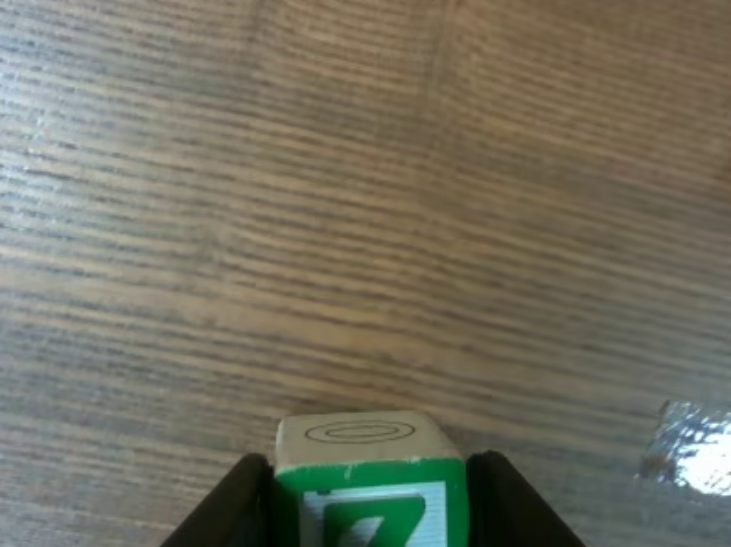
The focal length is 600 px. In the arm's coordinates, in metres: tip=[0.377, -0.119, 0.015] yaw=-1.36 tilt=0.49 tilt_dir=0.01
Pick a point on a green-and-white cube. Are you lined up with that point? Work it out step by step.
Green-and-white cube: pixel (371, 492)
Spot straight below the gripper: (368, 488)
Error right in the image ≈ 0.000 m
Error up in the image ≈ 0.004 m
Image right, in the arm's axes = (cos(yaw), sin(yaw)) = (cos(-1.36), sin(-1.36)) = (0.209, -0.978)
Image up, in the arm's axes = (-sin(yaw), cos(yaw)) = (0.978, 0.209)
Move = error right × image right + error up × image up = 0.000 × (0.209, -0.978) + 0.004 × (0.978, 0.209) = (0.004, 0.001) m
Target = tip + move = (0.377, -0.119) + (0.004, 0.001) = (0.381, -0.118) m
Length of the move = √(0.004² + 0.001²) = 0.004 m
Lined up (within 0.02 m)? 0.004 < 0.02, so yes
